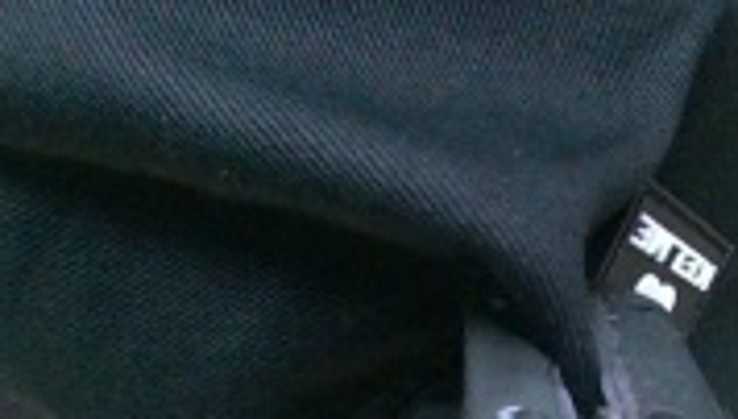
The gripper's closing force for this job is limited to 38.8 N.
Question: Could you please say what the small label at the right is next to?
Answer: The folded dark fabric

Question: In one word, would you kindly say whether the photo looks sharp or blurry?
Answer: Blurry

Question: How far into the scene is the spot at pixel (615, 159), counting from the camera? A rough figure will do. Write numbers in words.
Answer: ten centimetres

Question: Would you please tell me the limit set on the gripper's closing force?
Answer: The gripper's closing force is limited to 38.8 N.

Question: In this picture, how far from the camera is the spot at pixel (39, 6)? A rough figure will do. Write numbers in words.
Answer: eight centimetres

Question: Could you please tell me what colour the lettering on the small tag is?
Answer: The lettering on the tag is white.

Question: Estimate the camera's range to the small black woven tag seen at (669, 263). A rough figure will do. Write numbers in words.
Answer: eleven centimetres

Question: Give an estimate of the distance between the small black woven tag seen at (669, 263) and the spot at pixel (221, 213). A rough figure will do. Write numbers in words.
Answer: six centimetres

